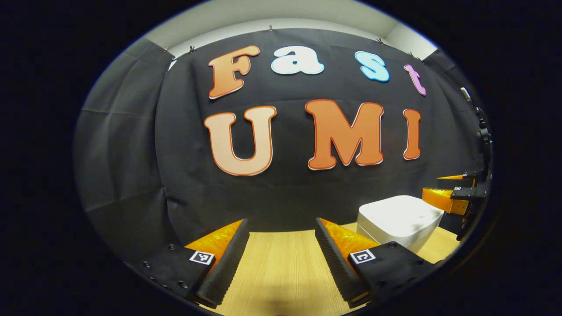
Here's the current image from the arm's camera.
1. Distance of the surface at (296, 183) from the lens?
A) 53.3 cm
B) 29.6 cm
A
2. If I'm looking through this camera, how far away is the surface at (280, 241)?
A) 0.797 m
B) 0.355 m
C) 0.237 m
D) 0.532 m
D
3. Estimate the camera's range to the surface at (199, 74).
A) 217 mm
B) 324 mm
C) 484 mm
C
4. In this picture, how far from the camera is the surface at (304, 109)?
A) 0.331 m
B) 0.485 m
B
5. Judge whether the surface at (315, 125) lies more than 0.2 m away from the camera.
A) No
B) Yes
B
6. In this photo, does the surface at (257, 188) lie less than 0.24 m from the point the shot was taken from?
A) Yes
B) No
B
